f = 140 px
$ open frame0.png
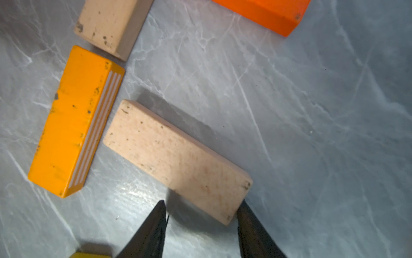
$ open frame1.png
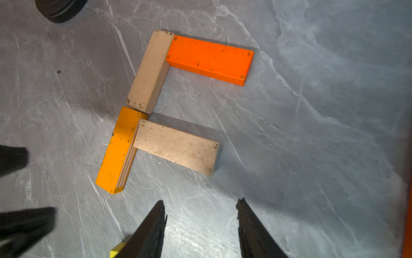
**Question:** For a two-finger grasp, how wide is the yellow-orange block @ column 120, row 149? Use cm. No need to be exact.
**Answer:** approx. 3 cm

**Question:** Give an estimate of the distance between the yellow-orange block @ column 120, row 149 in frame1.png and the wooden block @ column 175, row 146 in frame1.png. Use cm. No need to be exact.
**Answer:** approx. 7 cm

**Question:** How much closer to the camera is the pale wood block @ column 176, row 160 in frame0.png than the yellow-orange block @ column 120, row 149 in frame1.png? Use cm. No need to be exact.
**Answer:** 7 cm

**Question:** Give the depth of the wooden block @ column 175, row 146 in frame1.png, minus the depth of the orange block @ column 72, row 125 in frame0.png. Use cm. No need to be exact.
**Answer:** 5 cm

